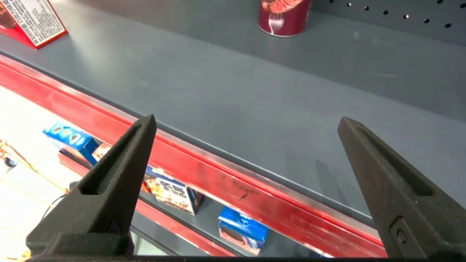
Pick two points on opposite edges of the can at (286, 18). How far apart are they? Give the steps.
True size ≈ 6.9 cm
Endpoints: (258, 18), (306, 18)
Apparent size = 306 − 258 = 48 px
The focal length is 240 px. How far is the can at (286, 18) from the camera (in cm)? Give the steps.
Depth = focal length × true size / apparent size = 240 × 6.9 / 48 = 34.5 cm
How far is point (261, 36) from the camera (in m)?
0.350
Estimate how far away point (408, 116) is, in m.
0.279
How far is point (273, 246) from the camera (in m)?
0.537
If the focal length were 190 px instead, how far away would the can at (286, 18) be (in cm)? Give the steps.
Depth = focal length × true size / apparent size = 190 × 6.9 / 48 = 27.3 cm
